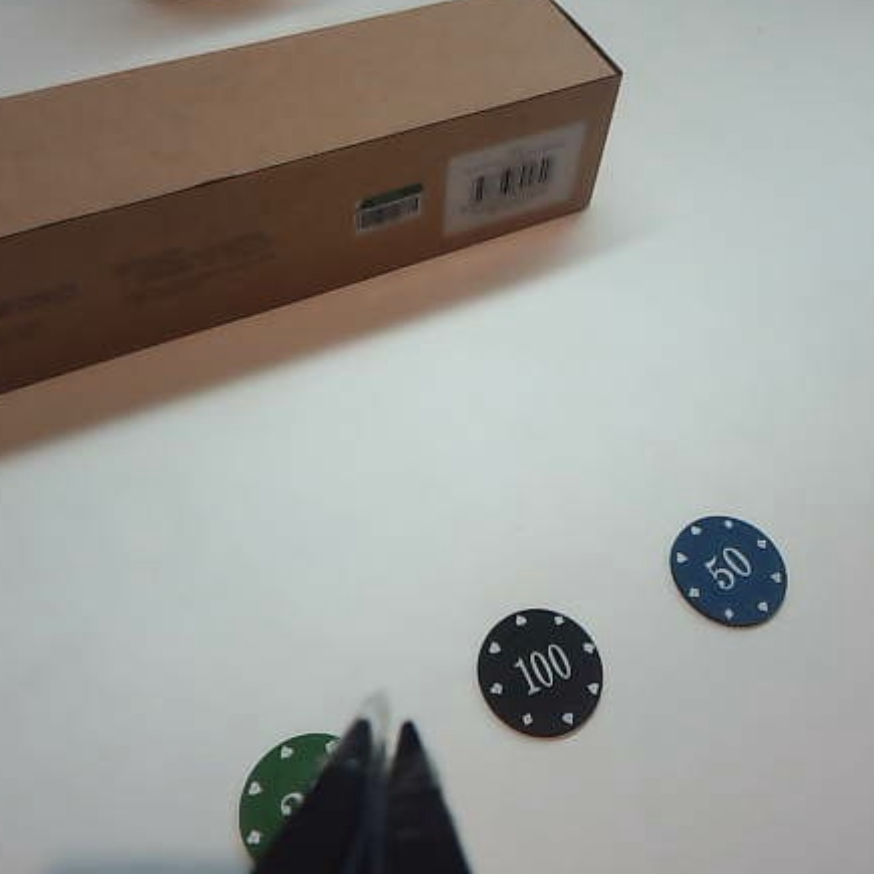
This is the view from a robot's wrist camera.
(1) In standard pixel coordinates, does the blue chip located at (726, 567) have a larger x-coordinate than the green chip located at (280, 782)?
Solution: Yes.
(2) Moving sideways, through which edge could the blue chip located at (726, 567) leave the frame only after the longer trip: right or left?
Solution: Left.
(3) Which vertical edge of the frame is not the closest one to the green chip located at (280, 782), left or right?
Solution: Right.
(4) Should a person facing the camera turn left to look at the box located at (13, 242)?
Solution: No.
